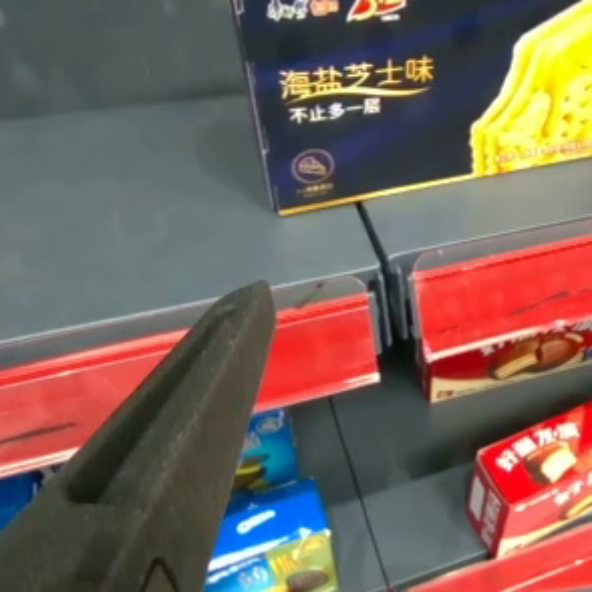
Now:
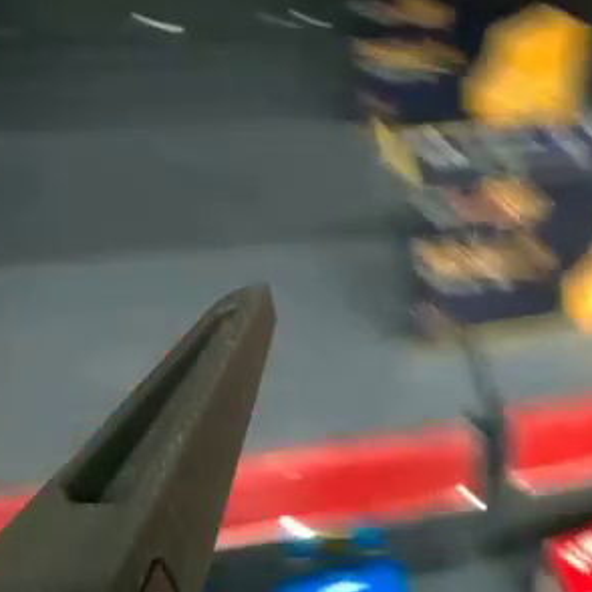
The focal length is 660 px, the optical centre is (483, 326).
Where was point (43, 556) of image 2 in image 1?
on the gripper
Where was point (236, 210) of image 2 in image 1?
[52, 85]
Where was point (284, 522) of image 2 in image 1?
hidden
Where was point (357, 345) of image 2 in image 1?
[211, 215]
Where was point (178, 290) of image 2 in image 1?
out of view
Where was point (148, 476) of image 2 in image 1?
on the gripper
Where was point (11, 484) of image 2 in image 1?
out of view
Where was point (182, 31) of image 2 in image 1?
out of view
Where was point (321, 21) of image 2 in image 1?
out of view
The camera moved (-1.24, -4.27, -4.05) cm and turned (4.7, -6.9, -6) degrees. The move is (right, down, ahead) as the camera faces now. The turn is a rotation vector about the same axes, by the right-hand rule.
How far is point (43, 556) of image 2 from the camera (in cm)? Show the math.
Same point in image 1: it moves with the camera, so can't triangulate
Depth by eye: about 6.8 cm
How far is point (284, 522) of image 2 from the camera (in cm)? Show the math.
Same point in image 1: hidden, so can't triangulate
Depth by eye: about 29.9 cm
